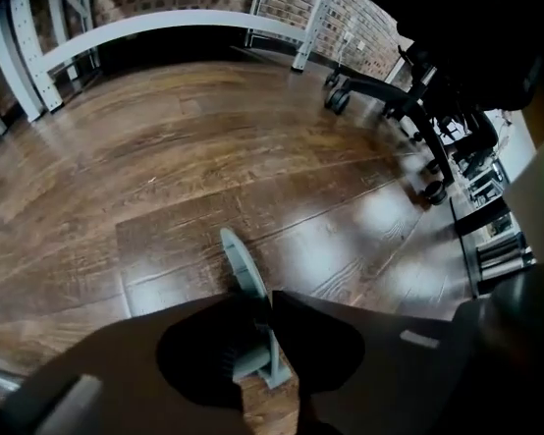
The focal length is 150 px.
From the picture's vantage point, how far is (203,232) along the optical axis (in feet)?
0.394

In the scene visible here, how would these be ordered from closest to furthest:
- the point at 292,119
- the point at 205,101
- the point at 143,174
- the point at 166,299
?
the point at 166,299 → the point at 143,174 → the point at 205,101 → the point at 292,119

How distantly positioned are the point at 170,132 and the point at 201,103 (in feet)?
0.296

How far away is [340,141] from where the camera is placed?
258 millimetres

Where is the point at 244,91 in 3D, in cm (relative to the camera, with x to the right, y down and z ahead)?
(-5.0, -25.5, 24.4)

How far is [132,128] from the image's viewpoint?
13.4 centimetres

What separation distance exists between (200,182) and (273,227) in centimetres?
8.7

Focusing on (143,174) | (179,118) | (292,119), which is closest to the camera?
(143,174)

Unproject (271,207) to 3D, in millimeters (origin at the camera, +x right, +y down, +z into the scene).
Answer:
(0, -10, 152)

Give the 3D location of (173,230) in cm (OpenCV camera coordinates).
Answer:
(-8.6, 1.1, 11.3)

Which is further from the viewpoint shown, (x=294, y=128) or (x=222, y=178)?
(x=294, y=128)

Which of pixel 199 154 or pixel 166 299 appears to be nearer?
pixel 166 299

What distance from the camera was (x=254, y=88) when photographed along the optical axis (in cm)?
25.9

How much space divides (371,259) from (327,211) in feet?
0.275

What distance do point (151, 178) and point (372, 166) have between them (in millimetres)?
355

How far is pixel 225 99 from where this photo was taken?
21.0cm

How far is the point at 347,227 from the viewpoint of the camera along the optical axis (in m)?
0.173

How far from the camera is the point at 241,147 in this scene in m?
0.174

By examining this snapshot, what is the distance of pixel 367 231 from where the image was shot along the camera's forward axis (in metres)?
0.181

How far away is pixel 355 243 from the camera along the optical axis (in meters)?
0.167

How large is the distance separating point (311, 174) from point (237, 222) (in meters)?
0.120

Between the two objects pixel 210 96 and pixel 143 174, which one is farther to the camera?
pixel 210 96

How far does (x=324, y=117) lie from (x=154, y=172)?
339mm
